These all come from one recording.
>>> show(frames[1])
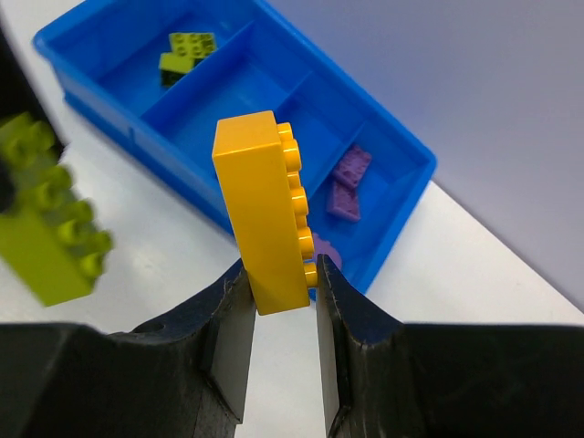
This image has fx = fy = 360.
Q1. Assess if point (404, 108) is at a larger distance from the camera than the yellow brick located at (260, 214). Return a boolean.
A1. true

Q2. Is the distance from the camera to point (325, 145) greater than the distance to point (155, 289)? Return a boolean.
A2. true

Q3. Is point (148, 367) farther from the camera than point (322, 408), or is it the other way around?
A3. I'd go with point (322, 408).

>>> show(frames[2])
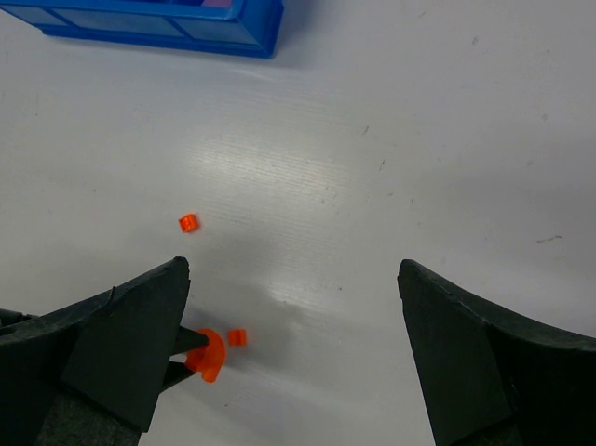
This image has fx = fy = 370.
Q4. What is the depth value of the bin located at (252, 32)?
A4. 32.9 cm from the camera.

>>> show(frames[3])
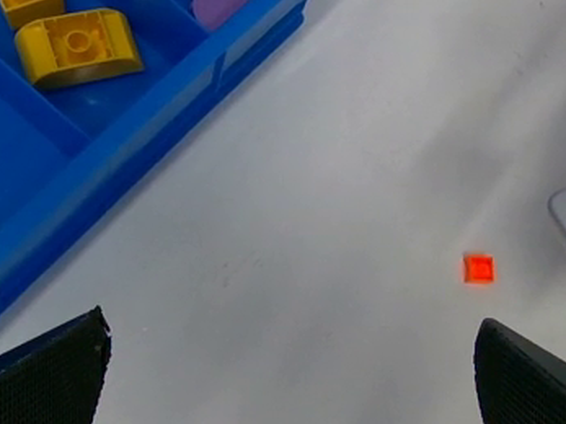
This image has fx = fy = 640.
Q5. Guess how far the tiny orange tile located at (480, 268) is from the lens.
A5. About 39.1 cm from the camera.

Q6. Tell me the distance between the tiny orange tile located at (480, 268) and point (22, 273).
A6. Estimated: 26.1 cm.

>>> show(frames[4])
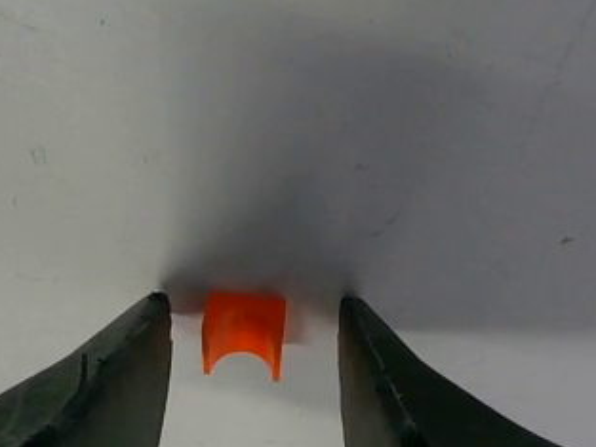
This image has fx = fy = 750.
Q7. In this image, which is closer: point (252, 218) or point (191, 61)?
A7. The closer one is point (191, 61).

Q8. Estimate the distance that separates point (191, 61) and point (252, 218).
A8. Best guess: 3.3 cm.

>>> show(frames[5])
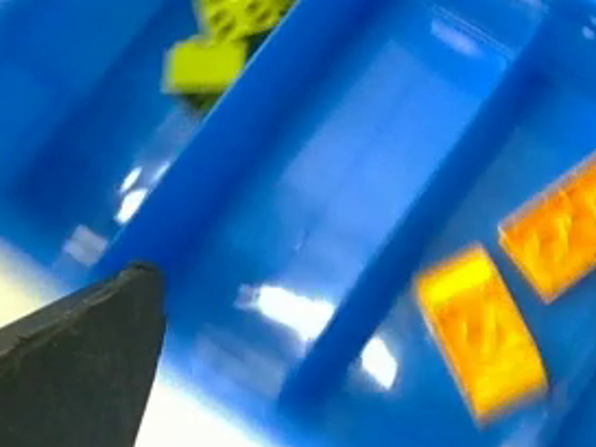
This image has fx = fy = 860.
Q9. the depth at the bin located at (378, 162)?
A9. Looks like 37.4 cm.

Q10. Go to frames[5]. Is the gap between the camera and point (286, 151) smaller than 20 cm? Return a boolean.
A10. false

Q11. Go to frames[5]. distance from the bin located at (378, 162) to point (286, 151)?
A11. About 4.1 cm apart.

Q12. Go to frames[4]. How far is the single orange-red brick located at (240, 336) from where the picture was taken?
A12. About 14.7 cm from the camera.

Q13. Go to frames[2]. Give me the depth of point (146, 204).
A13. Depth: 41.8 cm.

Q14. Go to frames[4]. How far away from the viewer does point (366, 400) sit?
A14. The camera is 10.2 cm from point (366, 400).

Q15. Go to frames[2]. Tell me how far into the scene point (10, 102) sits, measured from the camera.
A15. That's 49.2 cm.

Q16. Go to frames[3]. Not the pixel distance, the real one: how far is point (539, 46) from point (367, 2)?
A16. Straight line: 13.0 cm.

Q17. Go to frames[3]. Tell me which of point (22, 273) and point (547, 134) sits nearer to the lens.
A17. It looks like point (22, 273) is nearer.

